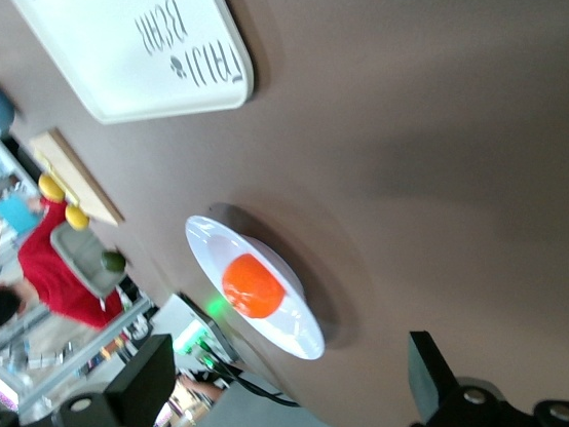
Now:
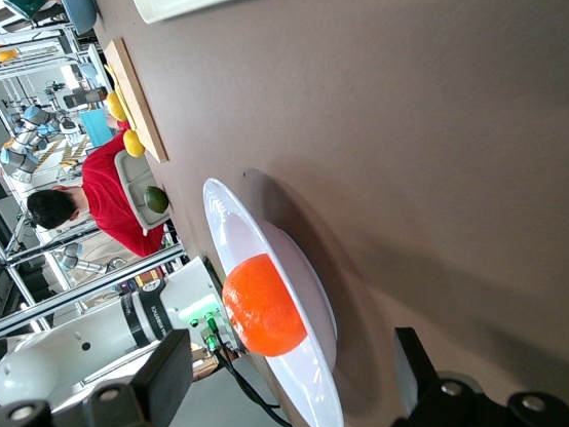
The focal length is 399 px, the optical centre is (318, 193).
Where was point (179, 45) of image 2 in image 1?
[133, 131]
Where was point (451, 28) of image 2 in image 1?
[303, 120]
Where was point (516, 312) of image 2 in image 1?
[368, 225]
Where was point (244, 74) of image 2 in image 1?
[199, 145]
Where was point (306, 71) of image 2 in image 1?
[242, 140]
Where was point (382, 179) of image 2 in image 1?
[297, 185]
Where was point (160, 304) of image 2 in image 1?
hidden
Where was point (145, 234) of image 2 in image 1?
[102, 301]
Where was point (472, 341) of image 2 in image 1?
[361, 248]
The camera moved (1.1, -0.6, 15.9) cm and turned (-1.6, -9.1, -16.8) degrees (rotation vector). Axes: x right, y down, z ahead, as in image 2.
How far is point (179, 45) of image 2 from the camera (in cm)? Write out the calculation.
Same point in image 1: (133, 131)
Lens distortion: small
With the camera's turn undone = (133, 131) rotated by (1.6, 9.1, 16.8) degrees = (229, 84)
Parallax in x = 229 − 179 = 50 px
Pixels from centre = 229 − 318 = -89 px
Depth = (focal length × move right − pixels from centre × move ahead) ÷ parallax = (399 × 1.1 − (-89) × 15.9) ÷ 50 = (438.9 − (-1415.1)) ÷ 50 = 1854 ÷ 50 = 37.1 cm
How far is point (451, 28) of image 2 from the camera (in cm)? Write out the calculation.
Same point in image 1: (303, 120)
Lens distortion: small
With the camera's turn undone = (303, 120) rotated by (1.6, 9.1, 16.8) degrees = (390, 116)
Parallax in y = 116 − 28 = 88 px
Pixels from centre = 116 − 193 = -77 px
Depth = (focal length × move down − pixels from centre × move ahead) ÷ parallax = (399 × (-0.6) − (-77) × 15.9) ÷ 88 = (-239.4 − (-1224.3)) ÷ 88 = 984.9 ÷ 88 = 11.2 cm
